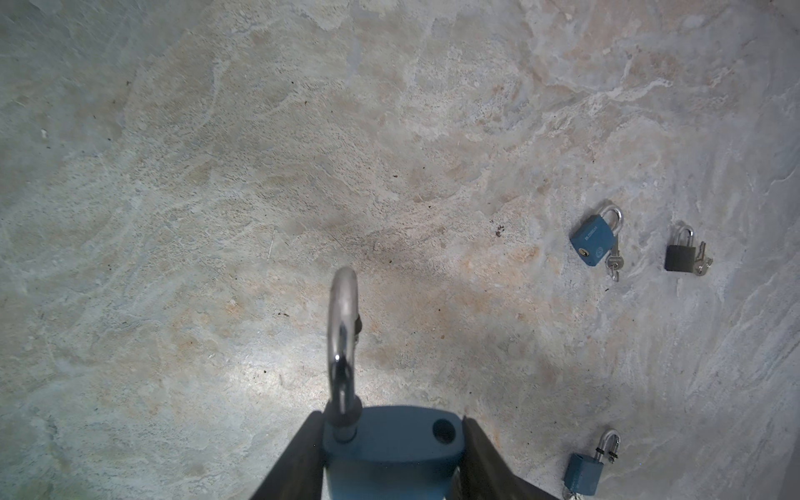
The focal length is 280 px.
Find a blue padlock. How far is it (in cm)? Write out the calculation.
Location: (593, 240)
Edges: (579, 255), (620, 209)
Apparent size = √((620 - 579)² + (255 - 209)²) = 62 px
Real size ≈ 6.7 cm
Depth = focal length × real size / apparent size = 280 × 6.7 / 62 = 30.3 cm
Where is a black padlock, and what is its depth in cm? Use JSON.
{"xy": [679, 261], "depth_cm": 32.1}
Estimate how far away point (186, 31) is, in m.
0.202
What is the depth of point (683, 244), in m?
0.333
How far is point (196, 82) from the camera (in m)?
0.206
